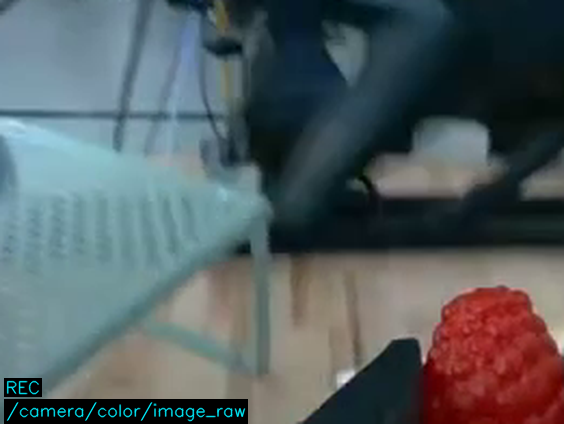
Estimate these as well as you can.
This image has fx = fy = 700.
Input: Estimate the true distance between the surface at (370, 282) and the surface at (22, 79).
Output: roughly 113.6 inches
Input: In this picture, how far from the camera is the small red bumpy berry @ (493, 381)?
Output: roughly 3.4 inches
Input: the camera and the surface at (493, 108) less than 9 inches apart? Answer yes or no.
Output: yes
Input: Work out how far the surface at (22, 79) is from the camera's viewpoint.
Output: roughly 124.9 inches
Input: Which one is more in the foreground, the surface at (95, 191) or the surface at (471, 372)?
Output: the surface at (471, 372)
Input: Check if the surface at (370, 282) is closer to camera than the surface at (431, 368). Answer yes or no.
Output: no
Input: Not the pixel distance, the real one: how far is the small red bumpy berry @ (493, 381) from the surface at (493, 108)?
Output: roughly 4.0 inches
